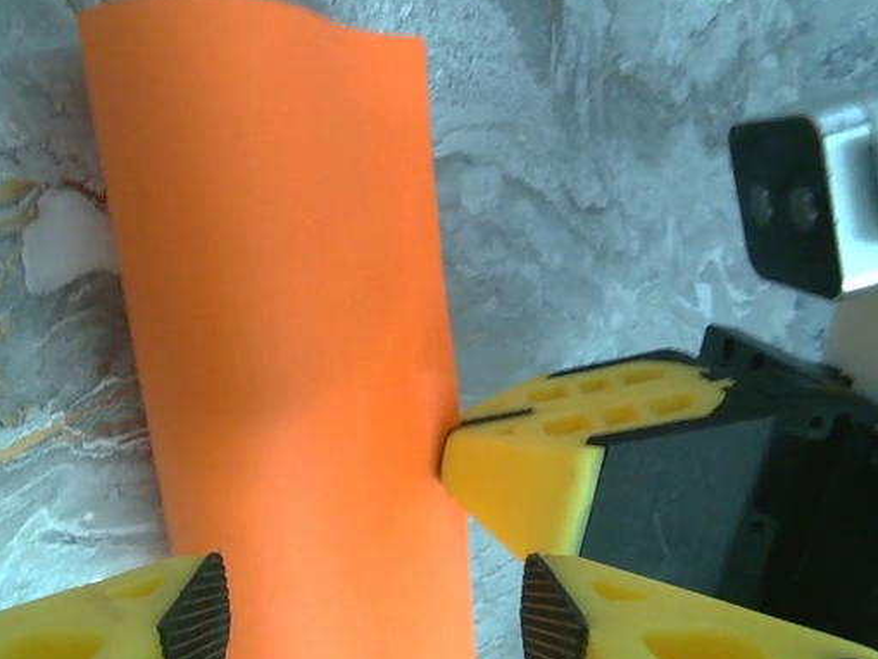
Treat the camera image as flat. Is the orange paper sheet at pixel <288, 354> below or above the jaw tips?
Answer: above
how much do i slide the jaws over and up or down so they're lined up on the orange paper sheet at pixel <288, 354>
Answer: left 1.6 centimeters, up 1.4 centimeters
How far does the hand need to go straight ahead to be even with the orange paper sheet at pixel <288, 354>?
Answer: 4.5 centimeters
